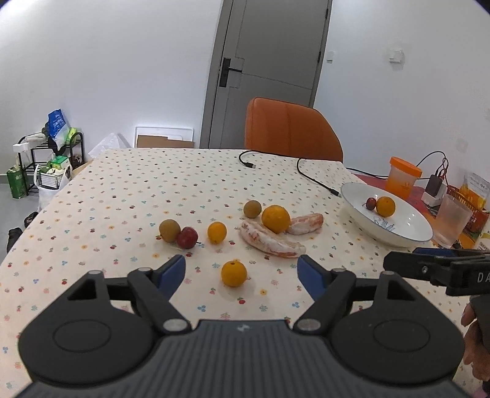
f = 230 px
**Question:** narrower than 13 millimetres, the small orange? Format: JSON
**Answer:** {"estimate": false}

